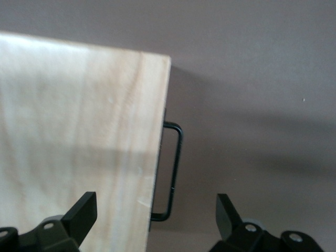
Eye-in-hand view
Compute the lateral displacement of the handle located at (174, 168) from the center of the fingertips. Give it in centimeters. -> Approximately 1.8 centimeters right.
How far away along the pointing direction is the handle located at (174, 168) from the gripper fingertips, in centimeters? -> Around 15.5 centimeters to go.
